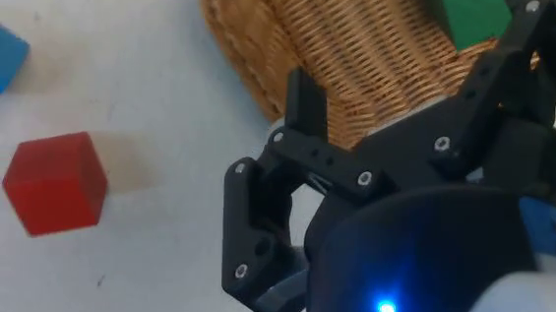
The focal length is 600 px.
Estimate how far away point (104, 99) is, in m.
0.427
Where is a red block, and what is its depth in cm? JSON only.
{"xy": [55, 181], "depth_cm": 39.9}
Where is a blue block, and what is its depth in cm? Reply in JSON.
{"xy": [14, 48], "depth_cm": 38.4}
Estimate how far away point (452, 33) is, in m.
0.359
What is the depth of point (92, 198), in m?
0.423
